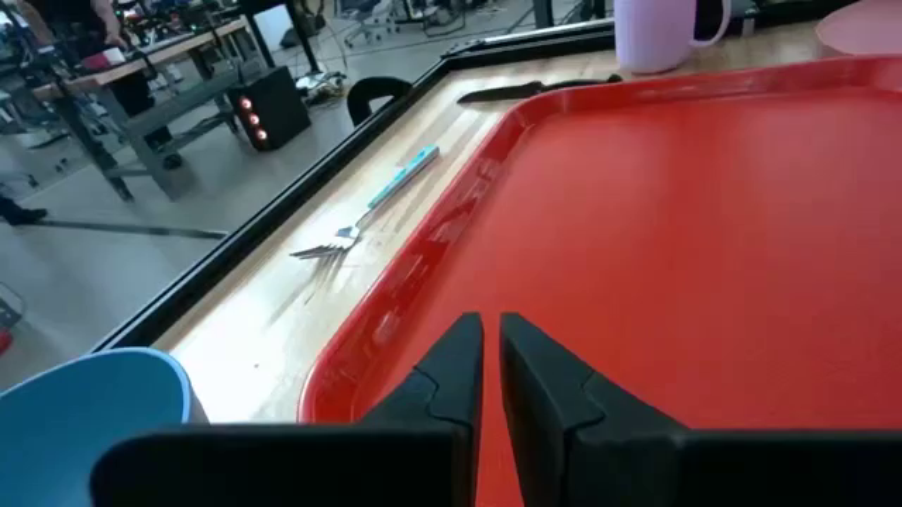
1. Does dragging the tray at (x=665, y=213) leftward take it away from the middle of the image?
No.
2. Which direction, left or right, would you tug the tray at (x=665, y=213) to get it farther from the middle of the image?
Right.
